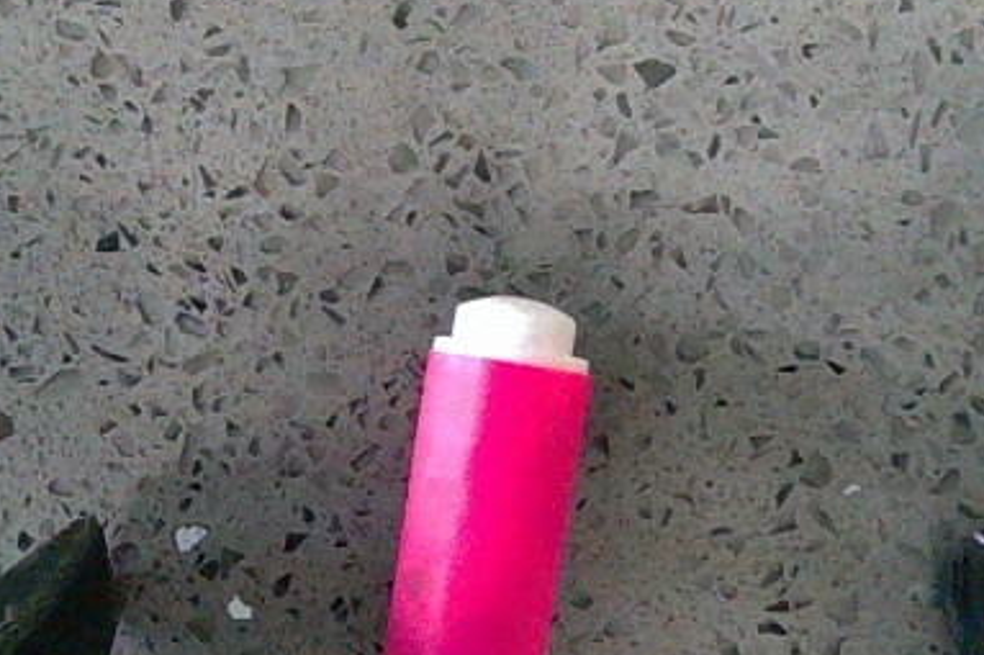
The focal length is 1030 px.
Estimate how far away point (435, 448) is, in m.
0.094
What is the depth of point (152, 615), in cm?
10.4
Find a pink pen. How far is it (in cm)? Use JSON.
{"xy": [507, 384], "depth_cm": 9.2}
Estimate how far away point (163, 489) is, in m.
0.105
